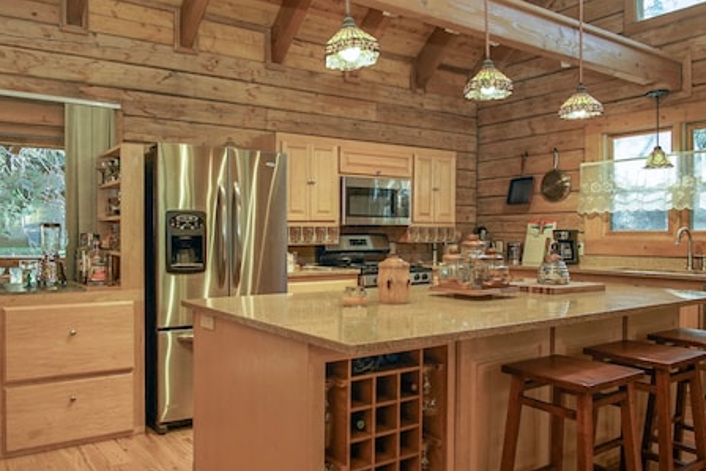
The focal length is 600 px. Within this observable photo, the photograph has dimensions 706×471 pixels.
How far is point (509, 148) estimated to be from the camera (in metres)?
5.97

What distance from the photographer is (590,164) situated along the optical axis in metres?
5.29

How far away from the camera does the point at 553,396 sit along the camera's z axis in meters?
2.40

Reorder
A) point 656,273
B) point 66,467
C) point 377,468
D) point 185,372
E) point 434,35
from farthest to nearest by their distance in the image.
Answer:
point 434,35 > point 656,273 > point 185,372 > point 66,467 > point 377,468

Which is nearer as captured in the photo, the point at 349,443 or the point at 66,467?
the point at 349,443

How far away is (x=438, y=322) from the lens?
6.65 feet

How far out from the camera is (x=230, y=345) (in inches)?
92.1

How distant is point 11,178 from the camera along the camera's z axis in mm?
3865

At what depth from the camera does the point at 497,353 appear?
7.62 feet

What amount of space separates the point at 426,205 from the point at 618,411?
9.53ft

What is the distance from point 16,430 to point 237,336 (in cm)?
169

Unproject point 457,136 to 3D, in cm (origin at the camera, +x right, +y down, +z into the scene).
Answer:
(106, -100, 613)

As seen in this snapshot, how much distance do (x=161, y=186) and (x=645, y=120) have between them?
383cm

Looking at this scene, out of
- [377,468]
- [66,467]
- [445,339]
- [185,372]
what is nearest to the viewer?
[445,339]

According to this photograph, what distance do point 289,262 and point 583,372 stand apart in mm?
2848

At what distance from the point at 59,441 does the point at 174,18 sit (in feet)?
9.81

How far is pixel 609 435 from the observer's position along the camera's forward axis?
2.89 m

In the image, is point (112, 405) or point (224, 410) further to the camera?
point (112, 405)

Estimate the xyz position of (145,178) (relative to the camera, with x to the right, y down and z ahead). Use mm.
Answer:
(-1309, -357, 3725)

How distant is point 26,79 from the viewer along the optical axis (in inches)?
148

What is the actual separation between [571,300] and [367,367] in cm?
116

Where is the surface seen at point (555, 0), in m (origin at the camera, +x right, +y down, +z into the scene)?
(1.84, -2.14, 5.58)

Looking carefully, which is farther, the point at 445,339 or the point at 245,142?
the point at 245,142
